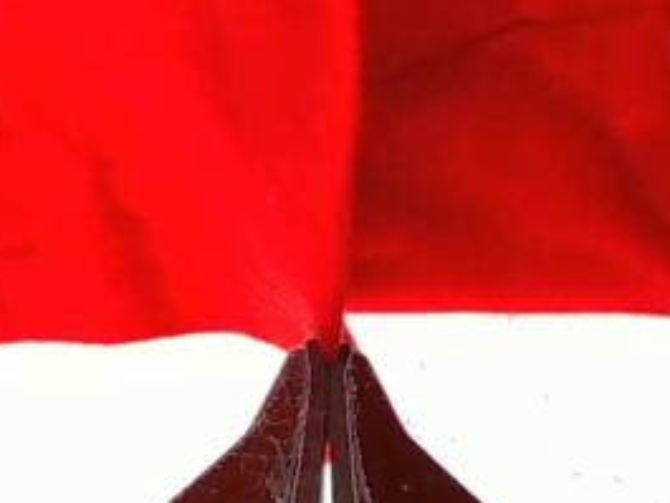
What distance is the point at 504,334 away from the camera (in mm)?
191

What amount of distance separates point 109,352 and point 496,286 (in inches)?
4.03

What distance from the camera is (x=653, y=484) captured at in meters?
0.19

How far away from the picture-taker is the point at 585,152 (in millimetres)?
157

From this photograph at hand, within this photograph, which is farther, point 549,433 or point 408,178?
point 549,433

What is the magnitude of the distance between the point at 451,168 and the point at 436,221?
0.034 ft

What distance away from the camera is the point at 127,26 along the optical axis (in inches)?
6.76

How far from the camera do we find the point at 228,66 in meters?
0.16

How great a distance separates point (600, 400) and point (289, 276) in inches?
2.59

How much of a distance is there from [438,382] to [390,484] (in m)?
0.11

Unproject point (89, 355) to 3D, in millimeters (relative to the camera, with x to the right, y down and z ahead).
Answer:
(-58, 25, 236)

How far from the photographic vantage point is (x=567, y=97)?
0.505ft

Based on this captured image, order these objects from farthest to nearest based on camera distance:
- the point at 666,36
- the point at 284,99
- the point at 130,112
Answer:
the point at 130,112 → the point at 284,99 → the point at 666,36

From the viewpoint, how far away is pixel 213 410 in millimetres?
229

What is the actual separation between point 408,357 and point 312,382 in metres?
0.08

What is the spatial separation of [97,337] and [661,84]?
0.414 feet

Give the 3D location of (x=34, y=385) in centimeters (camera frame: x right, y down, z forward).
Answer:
(-7.6, 3.4, 24.9)

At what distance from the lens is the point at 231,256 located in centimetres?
18.7

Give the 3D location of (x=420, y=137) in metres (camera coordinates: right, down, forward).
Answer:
(0.014, -0.019, 0.164)

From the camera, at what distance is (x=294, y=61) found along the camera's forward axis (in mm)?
157

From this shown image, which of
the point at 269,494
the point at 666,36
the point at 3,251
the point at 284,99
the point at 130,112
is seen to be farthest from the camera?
the point at 3,251

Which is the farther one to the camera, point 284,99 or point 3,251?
point 3,251

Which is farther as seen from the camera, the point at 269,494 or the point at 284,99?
the point at 284,99
